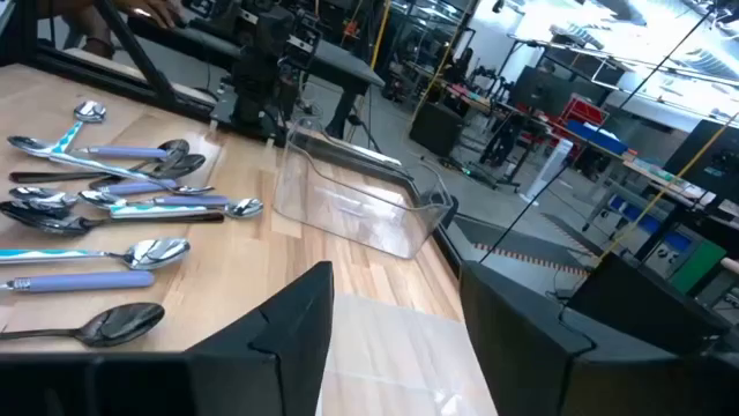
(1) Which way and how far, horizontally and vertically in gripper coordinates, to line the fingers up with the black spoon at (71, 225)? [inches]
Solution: 11.3 left, 3.1 down
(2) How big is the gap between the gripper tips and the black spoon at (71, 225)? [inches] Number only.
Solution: 14.6
